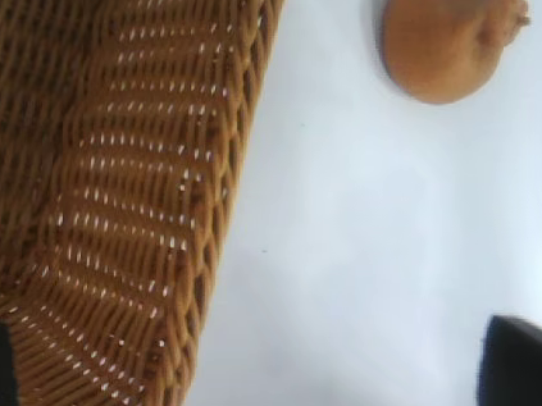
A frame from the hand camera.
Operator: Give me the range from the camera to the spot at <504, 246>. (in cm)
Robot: 52.7
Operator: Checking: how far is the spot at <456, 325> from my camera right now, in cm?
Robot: 49.2
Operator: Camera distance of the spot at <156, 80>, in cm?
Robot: 24.9
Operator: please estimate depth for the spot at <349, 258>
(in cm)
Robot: 41.0
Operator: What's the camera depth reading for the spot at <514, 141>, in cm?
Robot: 52.5
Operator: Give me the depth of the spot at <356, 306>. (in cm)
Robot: 41.8
